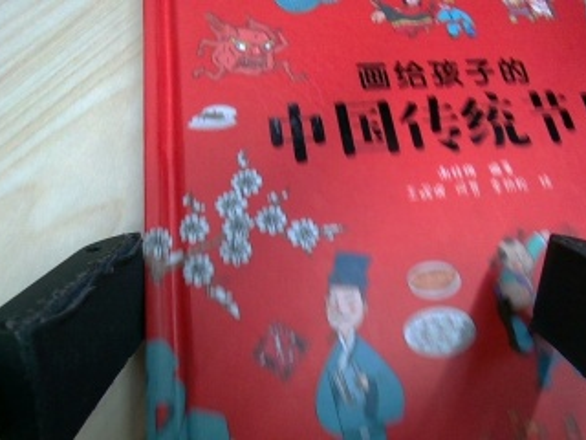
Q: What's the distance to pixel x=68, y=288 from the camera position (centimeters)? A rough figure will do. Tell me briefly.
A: The distance from the camera to pixel x=68, y=288 is 6 centimeters.
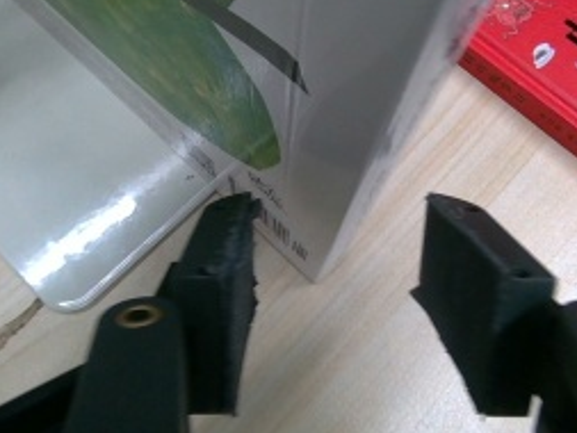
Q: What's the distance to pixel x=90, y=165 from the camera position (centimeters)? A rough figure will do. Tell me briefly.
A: The distance from the camera to pixel x=90, y=165 is 16 centimeters.
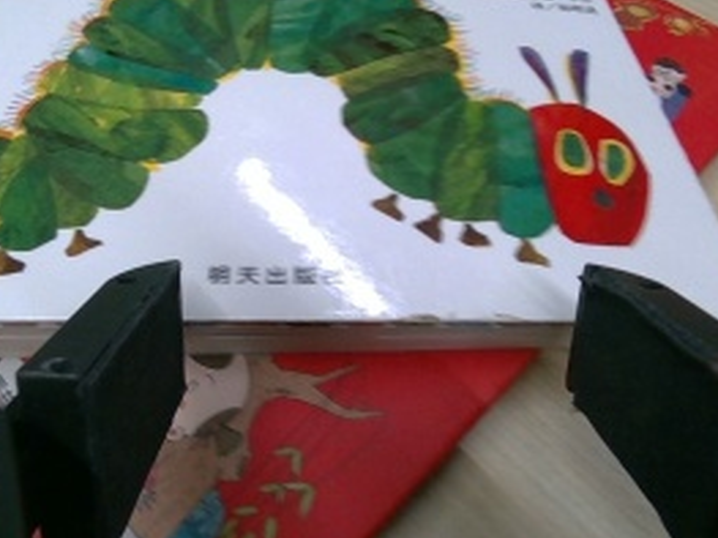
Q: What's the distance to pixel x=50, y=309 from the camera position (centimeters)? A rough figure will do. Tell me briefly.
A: The distance from the camera to pixel x=50, y=309 is 10 centimeters.
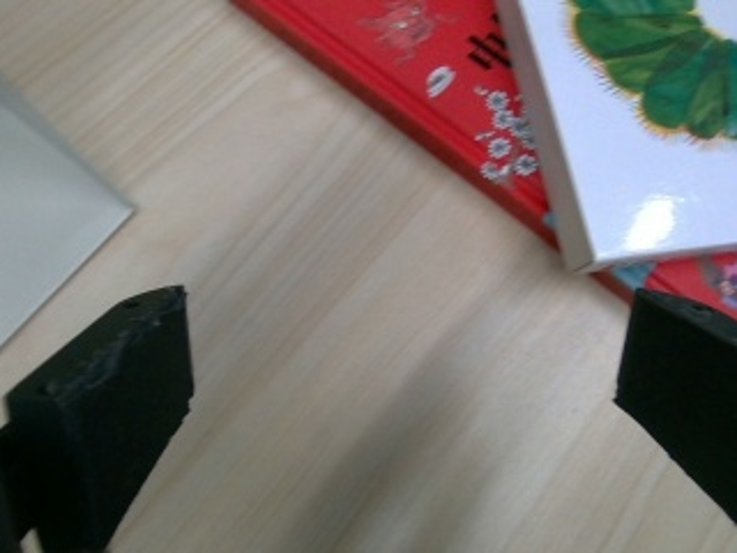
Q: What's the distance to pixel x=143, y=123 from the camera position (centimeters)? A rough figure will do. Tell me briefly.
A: The distance from the camera to pixel x=143, y=123 is 17 centimeters.
